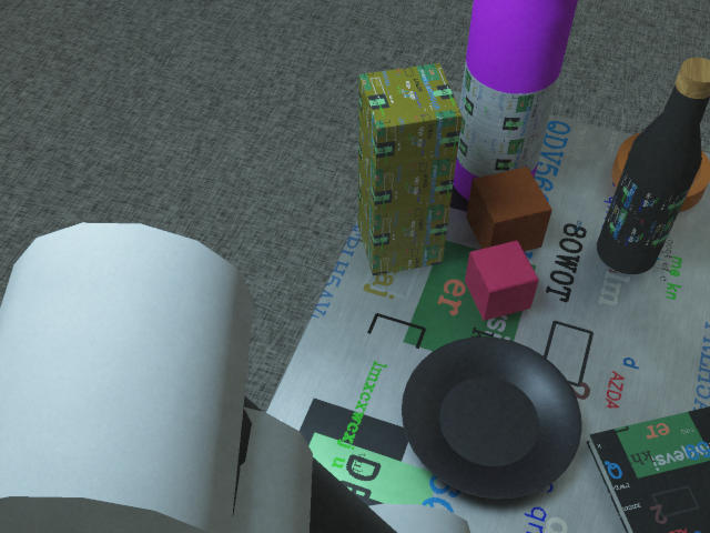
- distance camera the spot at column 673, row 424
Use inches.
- About 28.8 in
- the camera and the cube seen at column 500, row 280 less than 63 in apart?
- Yes
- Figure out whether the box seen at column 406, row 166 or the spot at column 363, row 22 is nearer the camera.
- The box seen at column 406, row 166
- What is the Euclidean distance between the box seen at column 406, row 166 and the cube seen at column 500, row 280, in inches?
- About 5.6 in
